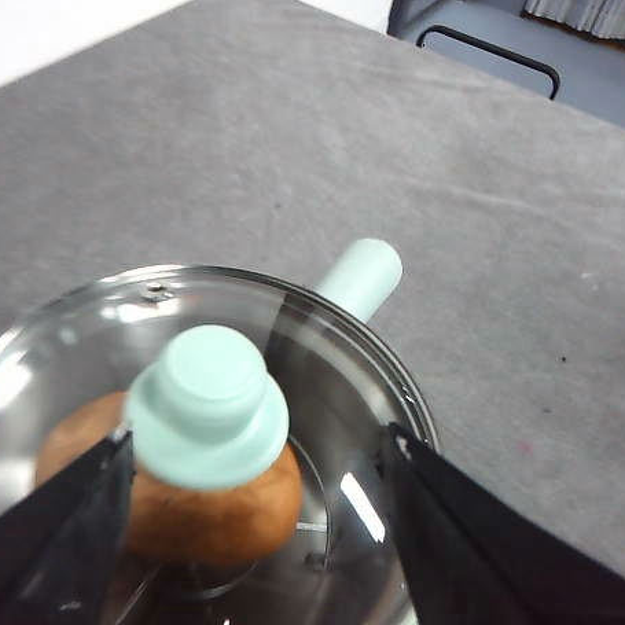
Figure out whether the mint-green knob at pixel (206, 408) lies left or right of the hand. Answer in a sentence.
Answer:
To bring the tool in line with the mint-green knob at pixel (206, 408), nudge it left.
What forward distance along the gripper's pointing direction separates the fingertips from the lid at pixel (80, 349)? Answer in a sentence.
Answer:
Along where the gripper points, the separation between its tips and the lid at pixel (80, 349) is 9.5 cm.
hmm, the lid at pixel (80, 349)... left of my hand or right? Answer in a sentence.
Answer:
With respect to the fingers, the lid at pixel (80, 349) is located on the left.
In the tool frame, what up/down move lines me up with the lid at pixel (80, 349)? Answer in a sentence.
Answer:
For the arm to point straight at the lid at pixel (80, 349), its up/down shift in the tool frame is 2.4 cm down.
